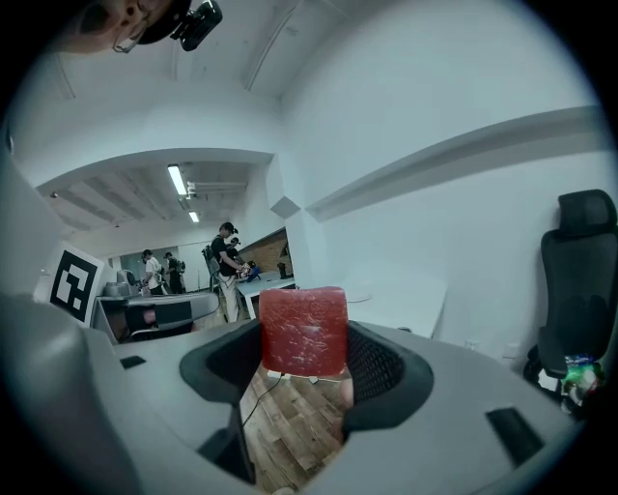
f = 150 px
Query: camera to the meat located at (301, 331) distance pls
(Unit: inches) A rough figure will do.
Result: roughly 4 inches
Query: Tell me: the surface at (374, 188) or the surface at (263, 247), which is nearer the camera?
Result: the surface at (374, 188)
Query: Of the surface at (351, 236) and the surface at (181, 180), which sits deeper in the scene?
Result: the surface at (181, 180)
